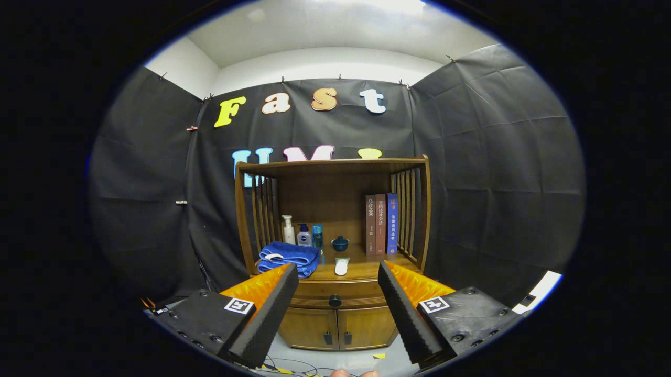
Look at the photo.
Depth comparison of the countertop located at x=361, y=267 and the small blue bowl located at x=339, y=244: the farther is the small blue bowl.
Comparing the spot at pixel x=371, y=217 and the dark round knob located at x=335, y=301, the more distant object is the spot at pixel x=371, y=217.
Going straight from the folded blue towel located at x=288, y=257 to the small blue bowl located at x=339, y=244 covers 24.1 cm.
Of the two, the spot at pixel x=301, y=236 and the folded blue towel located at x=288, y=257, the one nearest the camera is the folded blue towel located at x=288, y=257.
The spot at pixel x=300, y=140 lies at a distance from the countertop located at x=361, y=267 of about 95.0 cm.
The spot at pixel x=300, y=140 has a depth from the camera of 106.8 cm.
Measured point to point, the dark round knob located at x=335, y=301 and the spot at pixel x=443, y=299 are 43.9 cm apart.
